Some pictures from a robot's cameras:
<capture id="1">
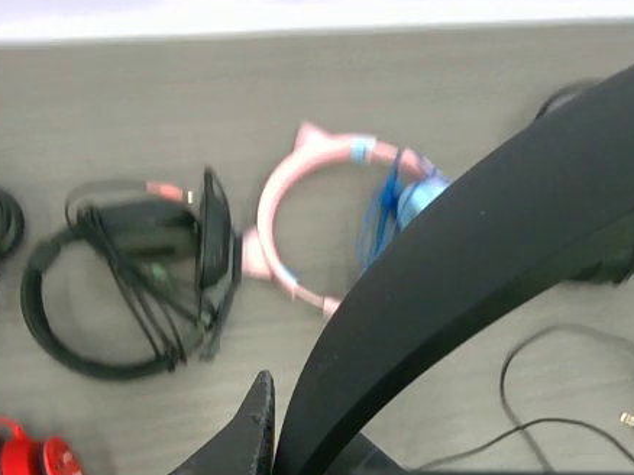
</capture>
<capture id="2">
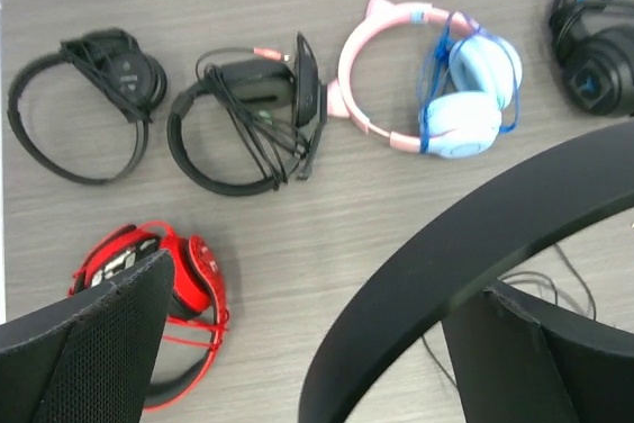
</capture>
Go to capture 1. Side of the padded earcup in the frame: left.
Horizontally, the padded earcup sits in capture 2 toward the right.
